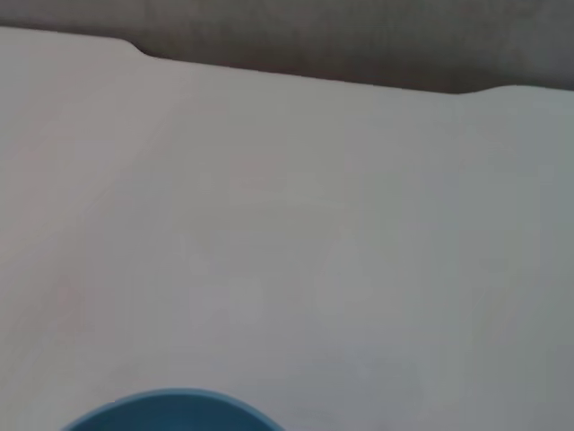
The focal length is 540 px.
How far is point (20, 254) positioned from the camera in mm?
407

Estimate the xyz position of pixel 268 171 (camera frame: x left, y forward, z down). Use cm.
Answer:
(2.0, 44.1, -3.6)

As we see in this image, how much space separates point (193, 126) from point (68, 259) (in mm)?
160

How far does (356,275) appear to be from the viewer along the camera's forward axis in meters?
0.373

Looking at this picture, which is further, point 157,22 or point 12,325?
point 157,22

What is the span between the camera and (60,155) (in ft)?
1.552

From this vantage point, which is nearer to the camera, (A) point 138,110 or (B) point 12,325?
(B) point 12,325

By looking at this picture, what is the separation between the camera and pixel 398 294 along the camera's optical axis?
0.361 m

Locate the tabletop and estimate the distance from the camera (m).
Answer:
(287,233), 0.399 m

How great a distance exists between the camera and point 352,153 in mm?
446

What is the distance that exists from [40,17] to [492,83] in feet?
1.600

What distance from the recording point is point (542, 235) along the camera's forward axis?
15.09 inches

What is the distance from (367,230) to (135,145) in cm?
21.9

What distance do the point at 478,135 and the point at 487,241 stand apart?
0.108m

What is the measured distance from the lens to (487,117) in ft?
1.503

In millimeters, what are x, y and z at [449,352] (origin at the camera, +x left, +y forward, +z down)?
(-96, 334, 83)

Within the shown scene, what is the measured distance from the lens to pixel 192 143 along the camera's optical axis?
0.472 metres

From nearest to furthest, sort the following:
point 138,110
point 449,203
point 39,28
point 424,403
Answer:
1. point 424,403
2. point 449,203
3. point 138,110
4. point 39,28
